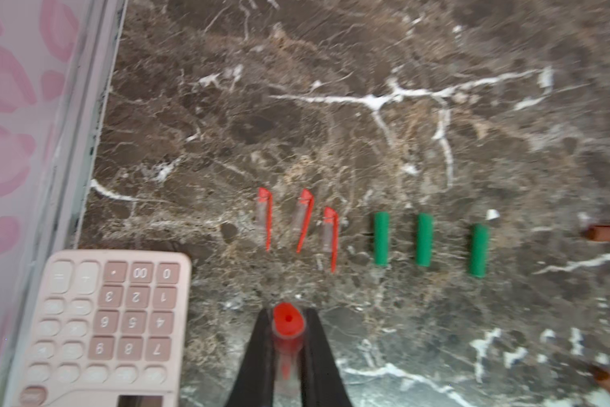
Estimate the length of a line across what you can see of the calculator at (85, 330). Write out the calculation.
Actual size ≈ 11.7 cm
Opposite edges: (30, 327), (183, 338)
Size in pixels = √((183 − 30)² + (338 − 327)²) = 153 px
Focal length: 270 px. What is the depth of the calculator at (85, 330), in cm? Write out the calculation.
Depth = focal length × actual size / size in pixels = 270 × 11.7 / 153 = 20.6 cm
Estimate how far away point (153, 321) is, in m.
0.212
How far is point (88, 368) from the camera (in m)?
0.202
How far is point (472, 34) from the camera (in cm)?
27.5
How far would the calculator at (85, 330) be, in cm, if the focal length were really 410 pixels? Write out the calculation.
Depth = focal length × actual size / size in pixels = 410 × 11.7 / 153 = 31.4 cm
